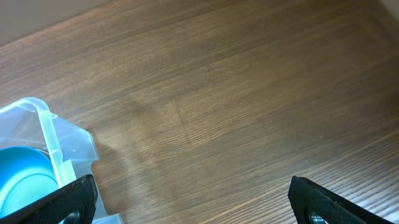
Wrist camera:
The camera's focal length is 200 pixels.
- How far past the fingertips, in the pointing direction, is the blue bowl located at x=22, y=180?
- 18.4 cm
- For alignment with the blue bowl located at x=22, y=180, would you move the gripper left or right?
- Left
